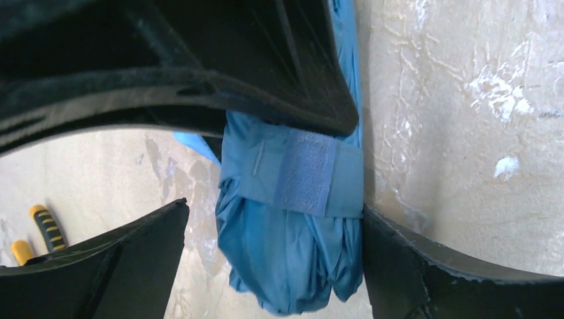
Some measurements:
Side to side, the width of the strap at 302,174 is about 1.2 in.
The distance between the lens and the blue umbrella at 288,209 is 4.1 in.
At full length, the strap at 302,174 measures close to 2.0 in.
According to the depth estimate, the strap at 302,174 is 4.2 in from the camera.
